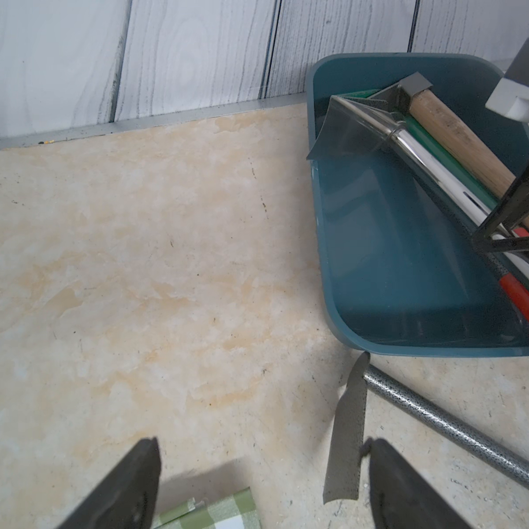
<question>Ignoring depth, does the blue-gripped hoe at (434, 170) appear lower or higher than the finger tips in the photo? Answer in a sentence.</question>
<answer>In the photo, the blue-gripped hoe at (434, 170) appears higher than the finger tips.</answer>
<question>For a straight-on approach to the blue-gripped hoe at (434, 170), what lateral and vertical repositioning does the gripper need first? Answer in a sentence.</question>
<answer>The offset is 7.3 inches to the right and 1.8 inches up.</answer>
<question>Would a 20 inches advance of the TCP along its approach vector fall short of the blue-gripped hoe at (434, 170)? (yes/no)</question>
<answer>No</answer>
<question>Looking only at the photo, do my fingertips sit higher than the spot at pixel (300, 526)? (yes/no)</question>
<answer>Yes.</answer>
